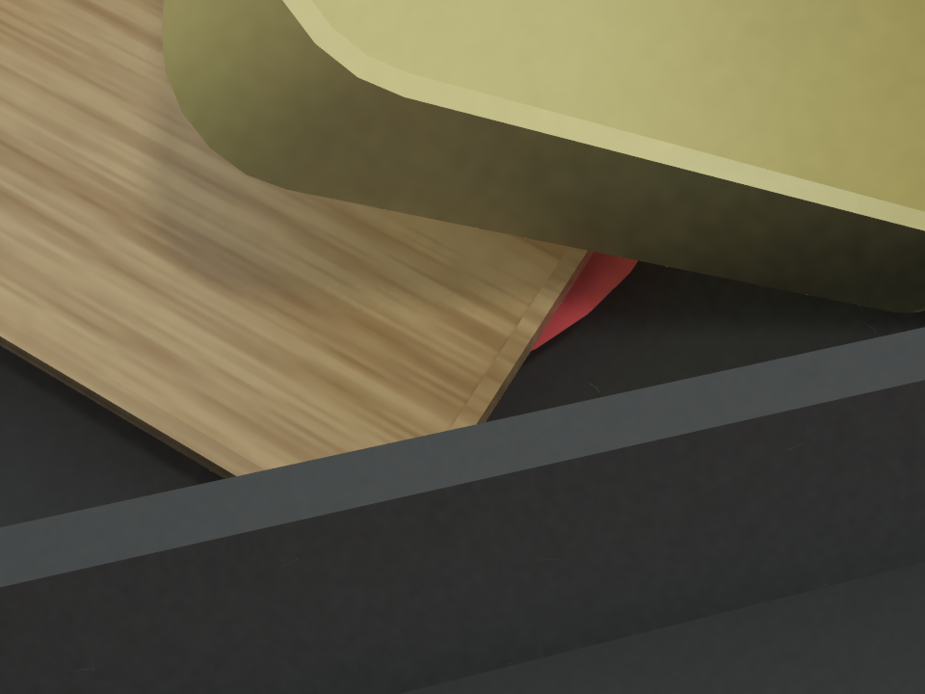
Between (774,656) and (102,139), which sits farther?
(102,139)

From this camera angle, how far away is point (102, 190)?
40.2 cm

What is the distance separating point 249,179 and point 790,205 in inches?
7.40

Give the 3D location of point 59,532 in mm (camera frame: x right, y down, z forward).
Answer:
(-70, 32, 203)

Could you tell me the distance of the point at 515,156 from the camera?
0.279 metres

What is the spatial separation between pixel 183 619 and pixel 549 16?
0.211 m

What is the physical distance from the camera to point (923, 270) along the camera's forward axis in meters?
0.365

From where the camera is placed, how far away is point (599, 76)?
1.184 ft

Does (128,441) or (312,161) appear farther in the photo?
(128,441)

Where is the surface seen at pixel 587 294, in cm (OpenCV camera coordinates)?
(4.2, -1.8, 39.6)

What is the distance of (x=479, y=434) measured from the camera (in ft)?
0.707

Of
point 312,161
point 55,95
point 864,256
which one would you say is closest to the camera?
point 312,161

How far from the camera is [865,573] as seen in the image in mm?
378

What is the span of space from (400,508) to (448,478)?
0.43 inches

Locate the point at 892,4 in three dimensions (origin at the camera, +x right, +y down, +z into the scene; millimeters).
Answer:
(163, -130, 443)

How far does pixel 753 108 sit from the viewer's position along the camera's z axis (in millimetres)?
393

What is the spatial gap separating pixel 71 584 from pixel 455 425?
0.165 meters

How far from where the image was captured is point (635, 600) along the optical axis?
0.328 metres

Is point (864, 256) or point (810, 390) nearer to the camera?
point (810, 390)

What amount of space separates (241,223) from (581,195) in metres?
0.141

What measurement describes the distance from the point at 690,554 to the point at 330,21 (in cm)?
16.9

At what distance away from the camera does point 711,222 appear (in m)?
0.323

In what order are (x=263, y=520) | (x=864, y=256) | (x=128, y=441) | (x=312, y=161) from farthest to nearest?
(x=128, y=441) → (x=864, y=256) → (x=312, y=161) → (x=263, y=520)
